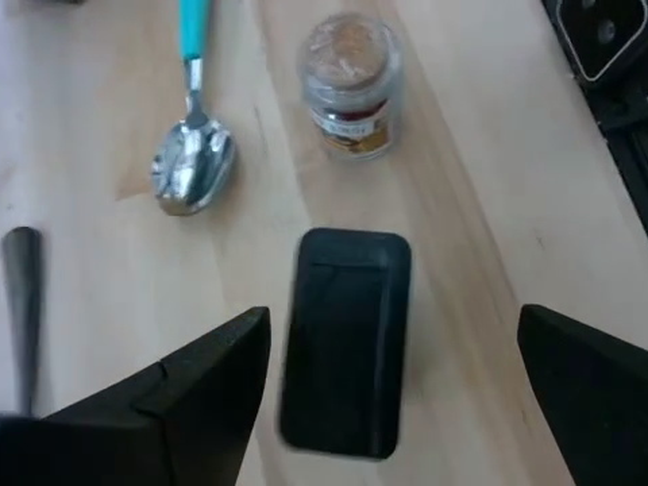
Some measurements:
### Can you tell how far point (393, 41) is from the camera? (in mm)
155 millimeters

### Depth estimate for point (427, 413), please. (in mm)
176 millimeters

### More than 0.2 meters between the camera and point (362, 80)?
no

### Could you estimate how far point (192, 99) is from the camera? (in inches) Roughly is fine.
9 inches

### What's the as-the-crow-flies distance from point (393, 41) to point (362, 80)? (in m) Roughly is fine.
0.02 meters

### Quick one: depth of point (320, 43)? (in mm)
156 millimeters

